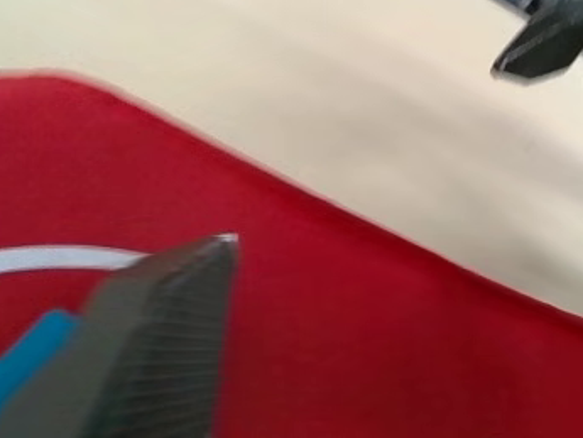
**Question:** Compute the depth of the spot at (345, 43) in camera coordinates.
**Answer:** 35.4 cm.

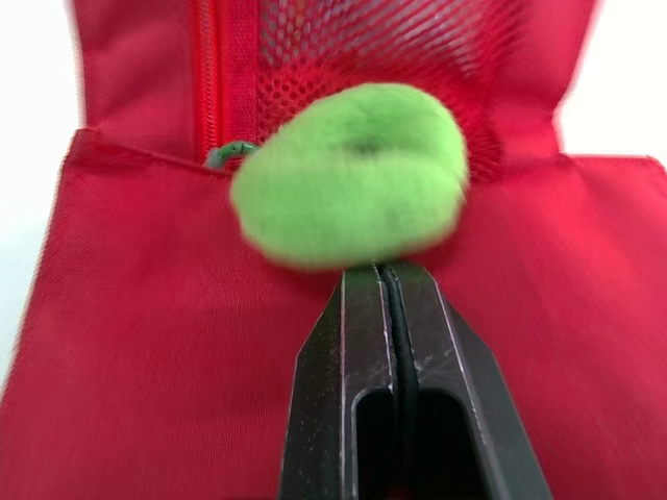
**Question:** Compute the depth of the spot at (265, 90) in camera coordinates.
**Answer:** 12.1 cm.

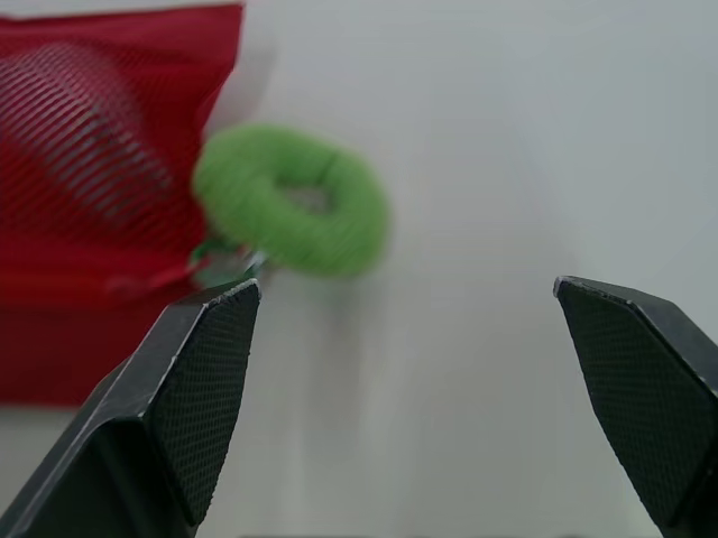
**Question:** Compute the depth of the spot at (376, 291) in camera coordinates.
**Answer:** 16.2 cm.

